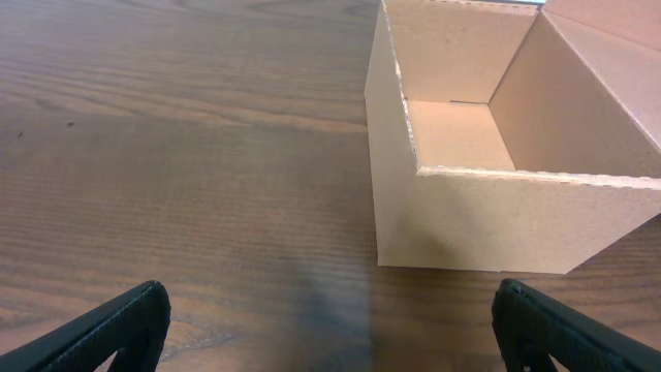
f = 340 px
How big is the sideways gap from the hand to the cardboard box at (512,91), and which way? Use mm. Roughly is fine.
About 171 mm right, I think.

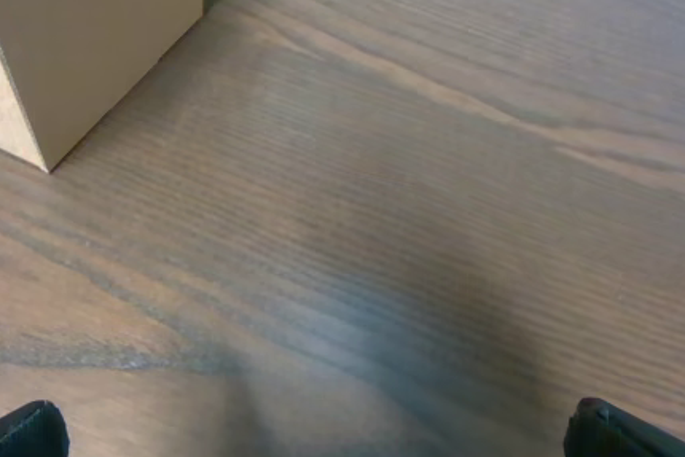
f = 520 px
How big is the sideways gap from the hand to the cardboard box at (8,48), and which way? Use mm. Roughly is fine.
About 102 mm left, I think.

